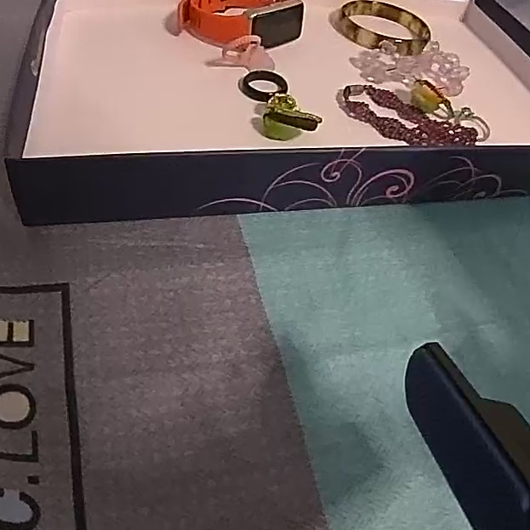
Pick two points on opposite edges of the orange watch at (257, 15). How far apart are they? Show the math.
Physical size: about 7.1 cm
Edges: (177, 12), (303, 17)
Size in the image = sqrt((303 - 177)^2 + (17 - 12)^2) = 126 px
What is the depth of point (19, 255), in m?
0.175
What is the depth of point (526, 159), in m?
0.190
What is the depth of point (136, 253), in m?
0.179
